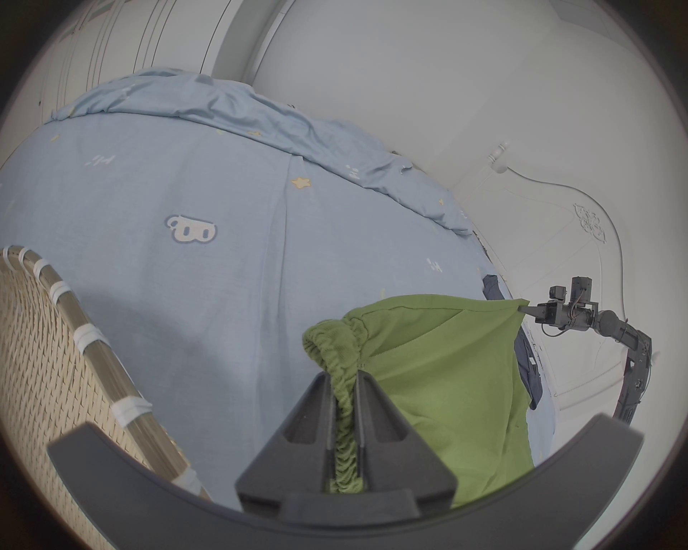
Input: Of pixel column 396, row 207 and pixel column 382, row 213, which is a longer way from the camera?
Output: Farther: pixel column 396, row 207
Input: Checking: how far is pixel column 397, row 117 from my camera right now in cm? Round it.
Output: Roughly 108 cm from the viewpoint.
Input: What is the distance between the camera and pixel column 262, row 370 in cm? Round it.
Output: Around 12 cm.
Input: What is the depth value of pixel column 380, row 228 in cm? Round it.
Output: Estimated at 33 cm.
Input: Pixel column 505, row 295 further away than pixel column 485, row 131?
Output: no
